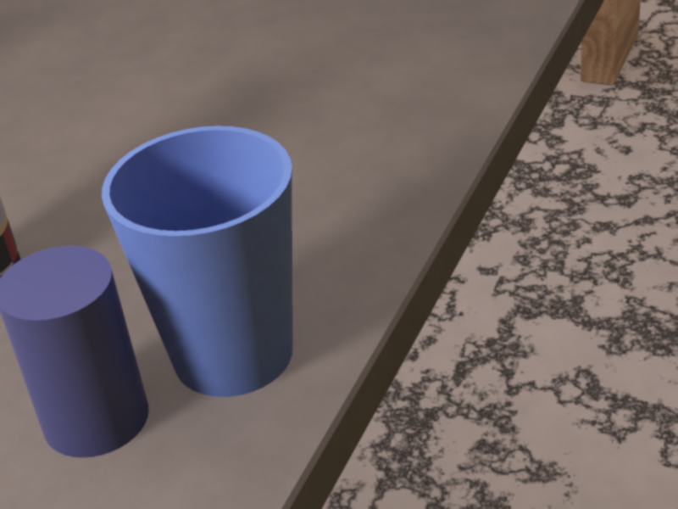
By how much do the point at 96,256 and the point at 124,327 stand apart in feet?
0.099

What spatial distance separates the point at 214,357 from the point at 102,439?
2.17 inches

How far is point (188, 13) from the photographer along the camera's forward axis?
2.660 feet

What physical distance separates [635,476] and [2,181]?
876mm

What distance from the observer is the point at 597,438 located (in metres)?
1.386

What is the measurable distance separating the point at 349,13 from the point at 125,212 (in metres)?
0.330

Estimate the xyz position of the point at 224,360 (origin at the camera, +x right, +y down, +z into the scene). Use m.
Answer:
(-0.047, 0.043, 0.508)

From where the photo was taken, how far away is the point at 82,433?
1.629 ft

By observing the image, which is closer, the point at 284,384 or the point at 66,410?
the point at 66,410

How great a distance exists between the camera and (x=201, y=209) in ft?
1.748

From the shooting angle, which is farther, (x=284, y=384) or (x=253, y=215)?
(x=284, y=384)

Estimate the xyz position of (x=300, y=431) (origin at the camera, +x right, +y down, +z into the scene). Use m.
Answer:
(-0.016, 0.072, 0.504)

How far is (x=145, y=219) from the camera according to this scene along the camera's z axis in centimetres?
51.7

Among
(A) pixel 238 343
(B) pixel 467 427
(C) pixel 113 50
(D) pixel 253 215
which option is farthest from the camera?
(B) pixel 467 427

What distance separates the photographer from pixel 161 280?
0.480 metres

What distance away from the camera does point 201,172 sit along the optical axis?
1.720ft

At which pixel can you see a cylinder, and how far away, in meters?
(74, 349), 0.470 meters

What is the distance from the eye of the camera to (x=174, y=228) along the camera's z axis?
531 millimetres
